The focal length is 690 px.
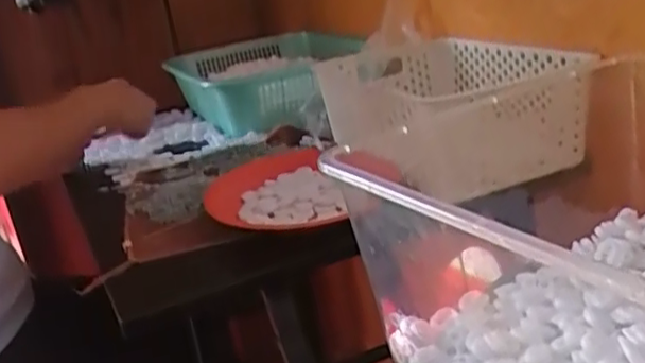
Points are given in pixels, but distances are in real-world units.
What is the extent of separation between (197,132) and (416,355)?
68.4 cm

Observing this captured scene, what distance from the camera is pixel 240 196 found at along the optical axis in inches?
28.67

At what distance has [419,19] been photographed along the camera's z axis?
39.65 inches

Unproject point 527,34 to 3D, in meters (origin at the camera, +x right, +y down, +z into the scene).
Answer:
(0.285, -0.204, 0.954)

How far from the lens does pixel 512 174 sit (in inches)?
28.12

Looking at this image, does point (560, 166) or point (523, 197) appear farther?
point (560, 166)

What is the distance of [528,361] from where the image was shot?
1.304ft

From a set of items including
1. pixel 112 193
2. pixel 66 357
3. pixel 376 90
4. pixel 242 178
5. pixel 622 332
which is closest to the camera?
pixel 622 332

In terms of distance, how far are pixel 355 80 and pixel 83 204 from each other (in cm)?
39.6

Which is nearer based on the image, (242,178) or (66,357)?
(66,357)

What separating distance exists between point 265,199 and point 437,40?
15.70 inches

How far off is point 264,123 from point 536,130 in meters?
0.48

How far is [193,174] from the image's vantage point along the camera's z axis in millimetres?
872

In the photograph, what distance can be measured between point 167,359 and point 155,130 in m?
0.55

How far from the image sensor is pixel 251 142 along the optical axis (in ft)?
3.15

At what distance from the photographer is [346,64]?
911 mm

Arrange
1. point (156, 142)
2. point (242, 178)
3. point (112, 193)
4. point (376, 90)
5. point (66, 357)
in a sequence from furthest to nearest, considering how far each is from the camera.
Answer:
point (156, 142), point (376, 90), point (112, 193), point (242, 178), point (66, 357)

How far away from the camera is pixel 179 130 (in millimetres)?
1082

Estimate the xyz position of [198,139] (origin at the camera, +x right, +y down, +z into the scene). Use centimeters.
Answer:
(-18.6, -6.3, 103.2)

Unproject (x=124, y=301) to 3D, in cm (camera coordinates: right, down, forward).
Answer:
(-19.3, 11.8, 67.1)

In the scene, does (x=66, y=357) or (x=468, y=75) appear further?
(x=468, y=75)

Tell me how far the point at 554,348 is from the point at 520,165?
32.7 centimetres

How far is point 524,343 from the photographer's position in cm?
41.3
